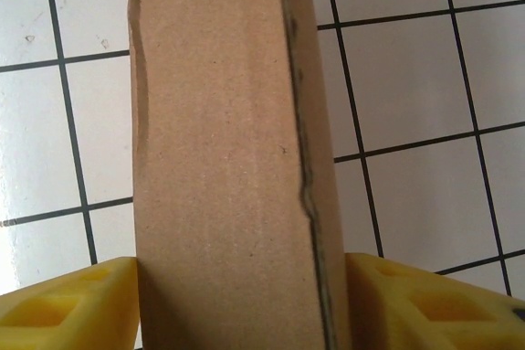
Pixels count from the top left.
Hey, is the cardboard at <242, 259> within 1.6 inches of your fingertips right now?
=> Yes.
